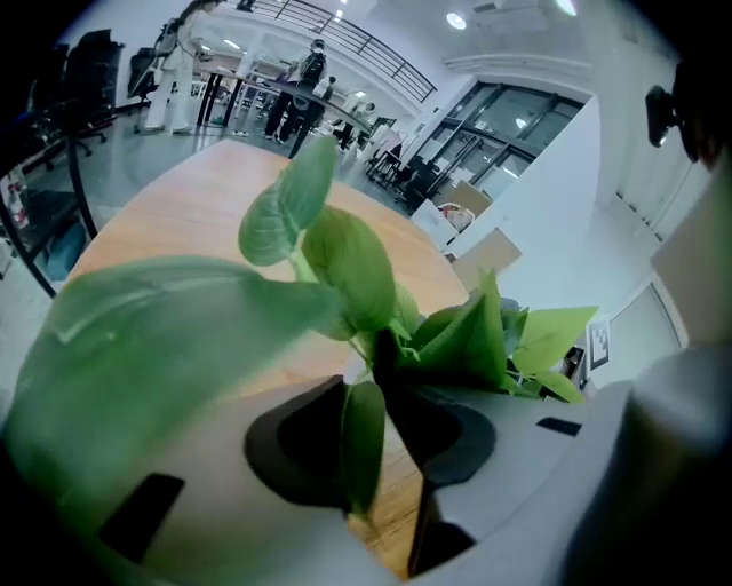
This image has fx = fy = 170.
Pixel 511,192 and pixel 291,156: which is further from the camera?

pixel 511,192

Camera-to-pixel 463,205 range? (in feet) Leave out the unit.

9.1

How much distance separates the camera from pixel 510,215? (in feet) Leave out the unit.

7.1

what depth is pixel 207,239 at
(in feet) Leave out the unit.

0.6

Pixel 415,240 — depth? (in feet) Leave out the unit.

2.4

What's the z-distance of pixel 428,224 from the camera? (in feet) Leave out the unit.

9.6

